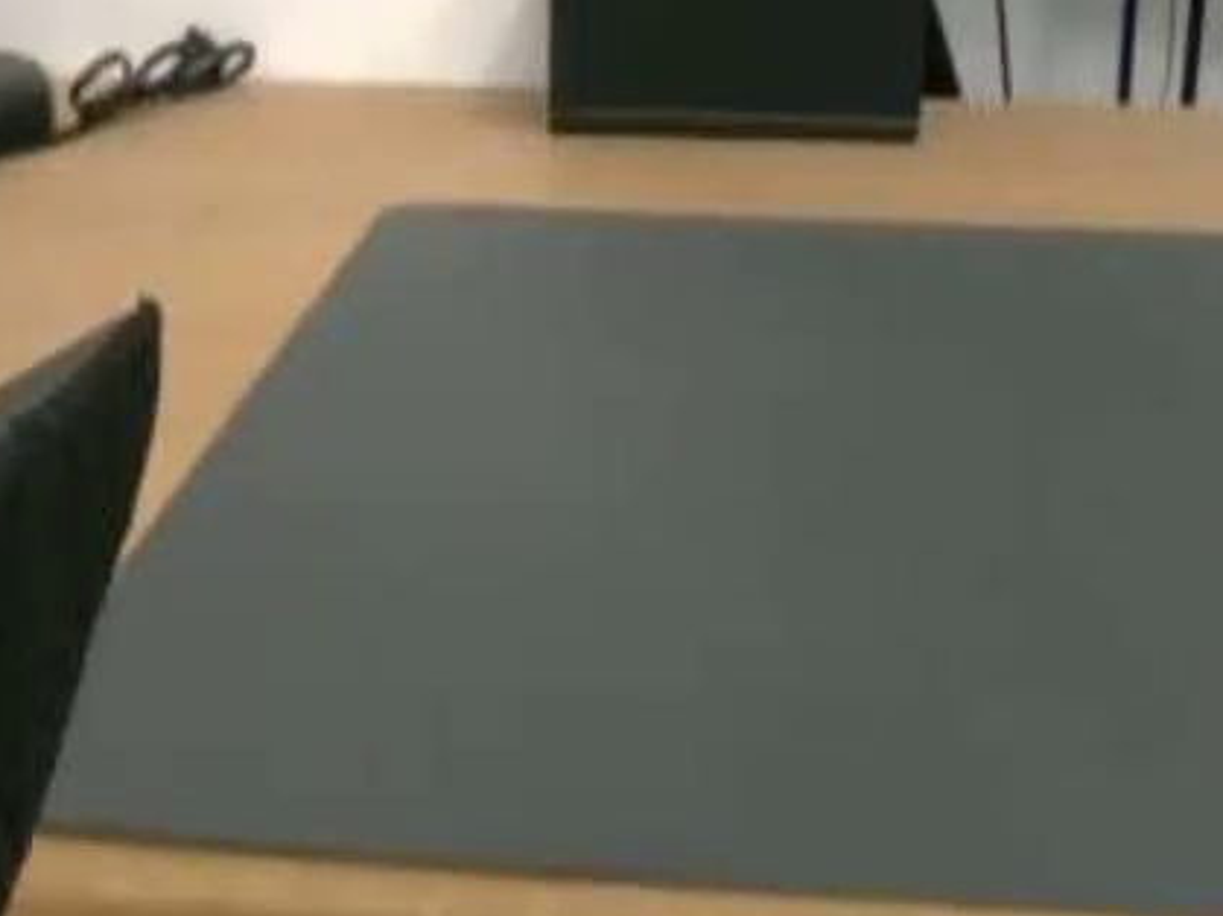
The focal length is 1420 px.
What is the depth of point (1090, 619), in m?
0.357
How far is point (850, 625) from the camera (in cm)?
35.5
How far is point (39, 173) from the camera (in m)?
0.706
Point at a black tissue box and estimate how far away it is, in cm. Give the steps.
Pixel: (713, 16)
Edge pixels: (553, 6), (924, 15)
Size in pixels = sqrt((924 - 553)^2 + (15 - 6)^2) = 371 px
Real size: about 19.8 cm
Depth = focal length * real size / size in pixels = 1420 * 19.8 / 371 = 75.8 cm
